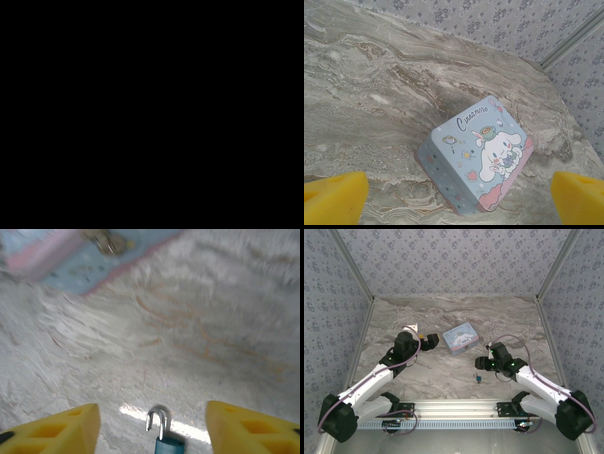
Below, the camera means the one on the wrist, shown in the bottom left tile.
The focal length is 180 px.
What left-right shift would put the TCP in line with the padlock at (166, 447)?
Looks like 13 millimeters right.

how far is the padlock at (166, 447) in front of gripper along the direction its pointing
30 millimeters forward.

